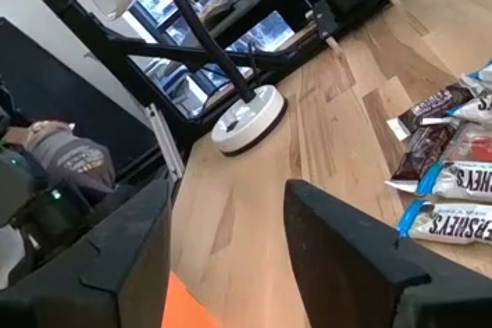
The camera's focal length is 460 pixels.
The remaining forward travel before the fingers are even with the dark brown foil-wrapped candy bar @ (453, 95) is 10.6 inches.
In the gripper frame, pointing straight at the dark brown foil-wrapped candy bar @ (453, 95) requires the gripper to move down.
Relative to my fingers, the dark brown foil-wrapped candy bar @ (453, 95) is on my right.
